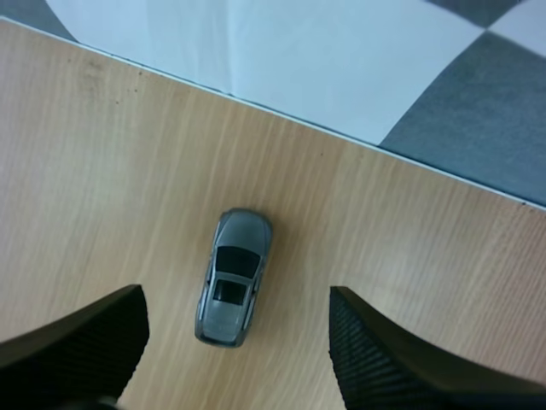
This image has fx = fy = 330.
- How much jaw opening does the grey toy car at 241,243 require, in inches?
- 1.0 in
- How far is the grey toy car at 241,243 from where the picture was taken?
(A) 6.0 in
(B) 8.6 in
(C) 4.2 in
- (A) 6.0 in
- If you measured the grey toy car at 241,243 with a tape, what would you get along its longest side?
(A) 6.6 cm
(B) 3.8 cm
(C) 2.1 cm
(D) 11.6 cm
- (A) 6.6 cm
